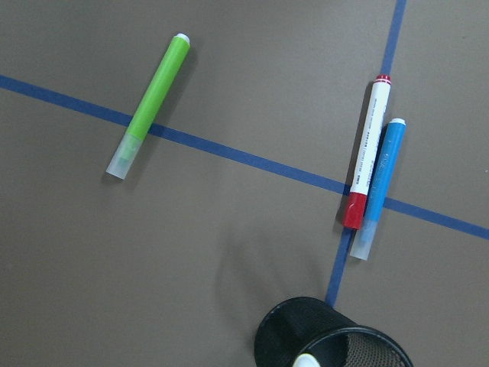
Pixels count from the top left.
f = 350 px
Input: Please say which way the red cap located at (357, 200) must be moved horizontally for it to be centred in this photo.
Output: left
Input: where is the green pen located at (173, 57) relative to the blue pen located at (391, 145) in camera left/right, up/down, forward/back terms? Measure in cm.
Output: left by 19 cm, up by 7 cm, back by 2 cm
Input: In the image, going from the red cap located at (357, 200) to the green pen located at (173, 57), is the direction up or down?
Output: up
